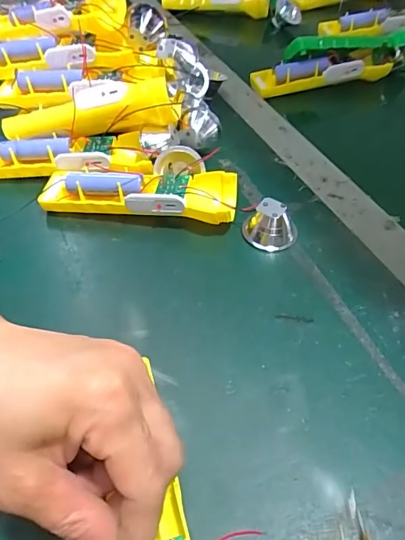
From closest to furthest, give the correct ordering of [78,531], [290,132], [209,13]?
[78,531] → [290,132] → [209,13]

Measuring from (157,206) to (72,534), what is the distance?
0.772 ft

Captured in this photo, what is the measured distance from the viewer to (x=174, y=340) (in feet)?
0.94

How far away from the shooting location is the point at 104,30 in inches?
16.35

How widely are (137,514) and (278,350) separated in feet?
0.49

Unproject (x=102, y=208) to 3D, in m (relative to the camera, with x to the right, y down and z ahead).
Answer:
(-0.084, -0.051, 0.354)

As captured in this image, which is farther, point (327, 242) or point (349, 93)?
point (349, 93)

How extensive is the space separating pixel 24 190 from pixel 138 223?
0.401ft

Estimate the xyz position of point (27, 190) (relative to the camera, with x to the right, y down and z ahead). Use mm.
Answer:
(-164, -75, 395)

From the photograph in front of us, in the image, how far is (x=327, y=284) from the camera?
1.043ft

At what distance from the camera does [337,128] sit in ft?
1.89

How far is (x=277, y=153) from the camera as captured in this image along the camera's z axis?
1.399 feet

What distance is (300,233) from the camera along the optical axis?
35.4 centimetres

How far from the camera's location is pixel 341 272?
1.065 ft

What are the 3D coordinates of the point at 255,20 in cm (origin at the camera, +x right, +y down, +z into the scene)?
(8.5, -40.1, 68.6)

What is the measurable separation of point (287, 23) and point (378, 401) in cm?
59.9

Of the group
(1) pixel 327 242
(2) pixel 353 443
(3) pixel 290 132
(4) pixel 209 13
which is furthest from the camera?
(4) pixel 209 13

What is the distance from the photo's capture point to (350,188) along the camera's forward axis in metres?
0.39

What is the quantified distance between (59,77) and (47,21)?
6.8 cm

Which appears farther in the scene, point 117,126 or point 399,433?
point 117,126

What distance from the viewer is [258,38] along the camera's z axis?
69.4cm

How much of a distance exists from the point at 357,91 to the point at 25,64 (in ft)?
1.28

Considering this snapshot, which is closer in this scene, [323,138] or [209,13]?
[323,138]
